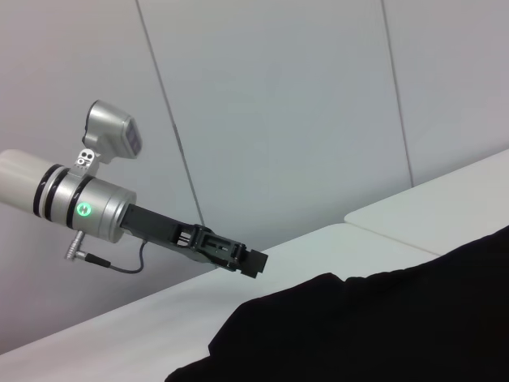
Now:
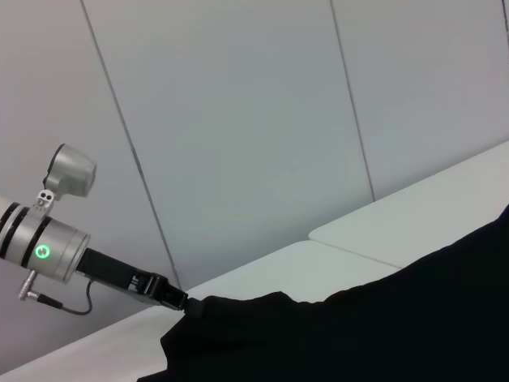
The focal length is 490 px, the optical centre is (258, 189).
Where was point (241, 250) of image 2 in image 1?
[276, 229]
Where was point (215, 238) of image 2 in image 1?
[250, 216]
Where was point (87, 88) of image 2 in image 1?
[131, 63]
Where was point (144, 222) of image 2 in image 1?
[182, 198]
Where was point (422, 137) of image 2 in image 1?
[467, 123]
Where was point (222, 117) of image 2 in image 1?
[263, 96]
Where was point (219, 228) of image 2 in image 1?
[255, 207]
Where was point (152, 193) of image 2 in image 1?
[191, 169]
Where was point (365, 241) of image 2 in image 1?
[403, 227]
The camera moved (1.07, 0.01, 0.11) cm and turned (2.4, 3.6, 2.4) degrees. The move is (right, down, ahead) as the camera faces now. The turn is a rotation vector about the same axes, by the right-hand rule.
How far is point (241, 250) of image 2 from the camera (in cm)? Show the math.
Same point in image 1: (276, 229)
Lens distortion: small
Without the rotation = (276, 229) rotated by (-2.4, -3.6, -2.4) degrees = (247, 250)
Shift in x = 247 - 241 = 6 px, too small to triangulate
Estimated depth: about 86.1 cm
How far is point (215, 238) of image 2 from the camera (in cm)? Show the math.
Same point in image 1: (250, 216)
Lens distortion: small
Without the rotation = (250, 216) rotated by (-2.4, -3.6, -2.4) degrees = (221, 238)
Shift in x = 221 - 215 = 6 px, too small to triangulate
Estimated depth: about 83.8 cm
